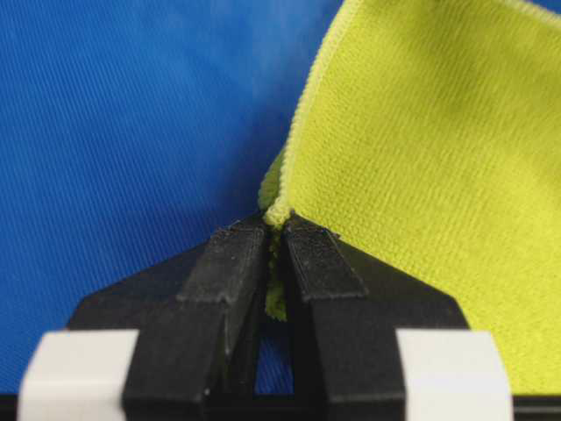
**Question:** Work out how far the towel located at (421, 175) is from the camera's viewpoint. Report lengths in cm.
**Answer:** 17.6 centimeters.

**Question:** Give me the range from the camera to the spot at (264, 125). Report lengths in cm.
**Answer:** 17.5 centimeters.

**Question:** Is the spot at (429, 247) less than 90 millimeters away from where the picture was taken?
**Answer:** No.

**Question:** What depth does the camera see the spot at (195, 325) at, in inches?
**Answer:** 3.0 inches.

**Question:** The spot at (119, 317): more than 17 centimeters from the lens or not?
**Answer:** No.

